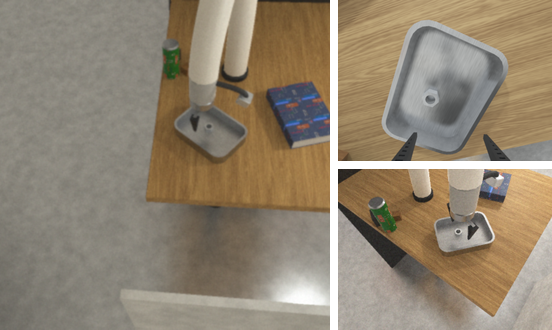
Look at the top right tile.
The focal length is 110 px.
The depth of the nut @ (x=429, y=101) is 19.9 cm.
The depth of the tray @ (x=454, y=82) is 19.5 cm.
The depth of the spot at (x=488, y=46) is 14.5 cm.
